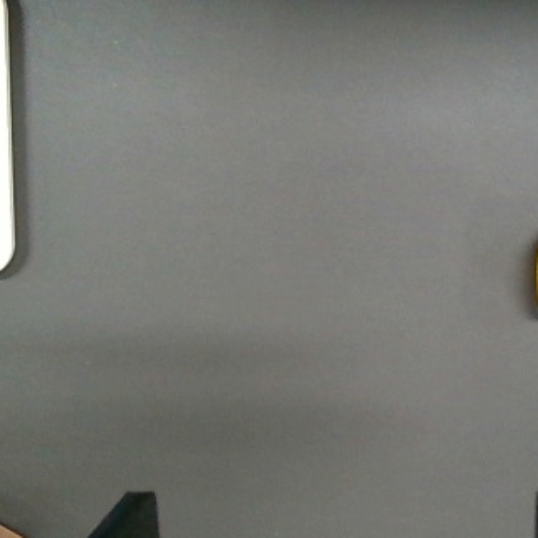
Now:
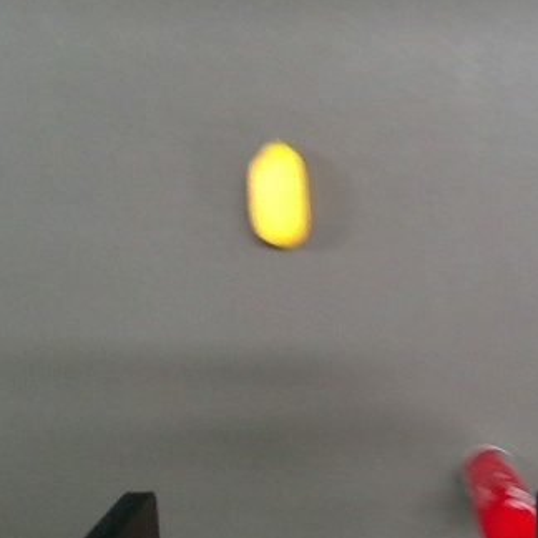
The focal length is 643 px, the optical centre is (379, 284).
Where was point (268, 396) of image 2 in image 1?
[531, 464]
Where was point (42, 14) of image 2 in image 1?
[343, 96]
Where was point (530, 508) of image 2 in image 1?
out of view
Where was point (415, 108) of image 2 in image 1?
out of view
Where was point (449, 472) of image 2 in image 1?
out of view
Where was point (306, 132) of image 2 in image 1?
out of view
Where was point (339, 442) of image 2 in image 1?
out of view
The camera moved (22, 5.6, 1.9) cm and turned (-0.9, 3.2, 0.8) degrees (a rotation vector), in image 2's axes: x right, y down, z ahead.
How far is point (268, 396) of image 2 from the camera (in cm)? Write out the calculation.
Match in image 1: (531, 464)
Lens distortion: small
Without the rotation = (531, 464) rotated by (0.9, -3.2, -0.8) degrees = (495, 449)
Parallax in x = 495 − 268 = 227 px
Pixels from centre = 495 − 379 = 116 px
Depth = (focal length × move right − pixels from centre × move ahead) ÷ parallax = (643 × 22 − 116 × 1.9) ÷ 227 = (14146 − 220.4) ÷ 227 = 13925.6 ÷ 227 = 61.3 cm
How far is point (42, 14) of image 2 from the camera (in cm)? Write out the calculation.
Match in image 1: (343, 96)
Lens distortion: small
Without the rotation = (343, 96) rotated by (0.9, -3.2, -0.8) degrees = (304, 85)
Parallax in x = 304 − 42 = 262 px
Pixels from centre = 304 − 379 = -75 px
Depth = (focal length × move right − pixels from centre × move ahead) ÷ parallax = (643 × 22 − (-75) × 1.9) ÷ 262 = (14146 − (-142.5)) ÷ 262 = 14288.5 ÷ 262 = 54.5 cm
